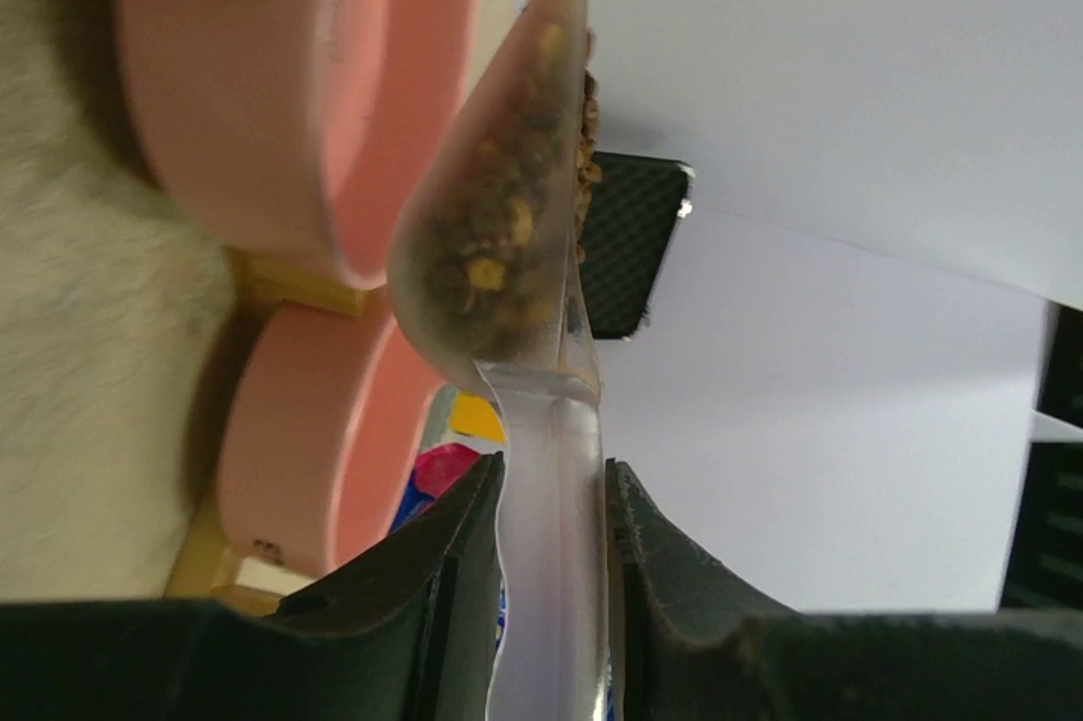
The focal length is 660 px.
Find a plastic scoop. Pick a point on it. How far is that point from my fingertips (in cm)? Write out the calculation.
Where the fingertips would meet: pixel (554, 469), depth: about 14.8 cm
Plastic scoop: pixel (482, 270), depth: about 12.8 cm
Forward = object depth - fingertip depth = 12.8 - 14.8 = -2.0 cm
Right of the fingertips: about -1.3 cm
Down from the fingertips: about -4.2 cm
Total distance = sqrt(forward^2 + right^2 + down^2) = sqrt((-2.0)^2 + (-1.3)^2 + (-4.2)^2) = 4.8 cm
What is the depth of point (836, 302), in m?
1.101
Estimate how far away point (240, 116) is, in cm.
13.0
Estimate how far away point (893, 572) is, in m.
1.080
